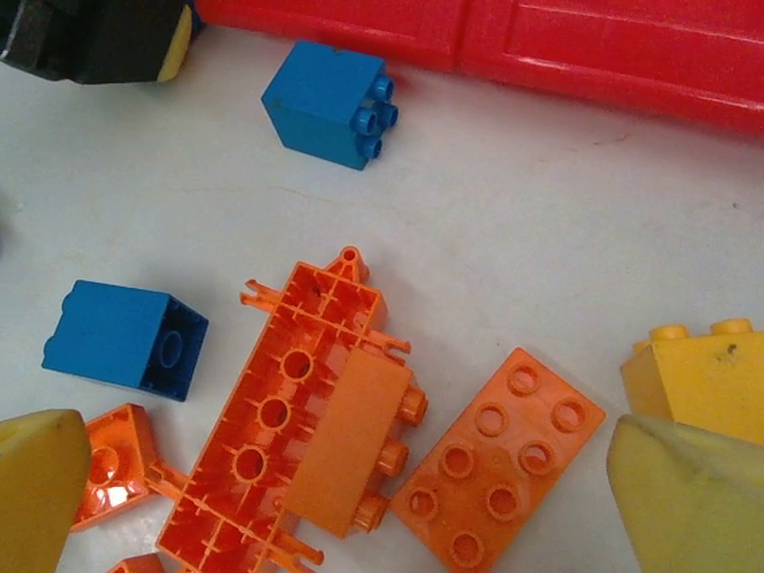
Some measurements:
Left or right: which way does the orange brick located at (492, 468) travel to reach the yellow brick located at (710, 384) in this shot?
Right
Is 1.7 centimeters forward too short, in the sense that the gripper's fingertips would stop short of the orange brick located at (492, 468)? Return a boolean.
True
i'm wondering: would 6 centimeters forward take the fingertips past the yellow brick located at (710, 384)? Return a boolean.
True
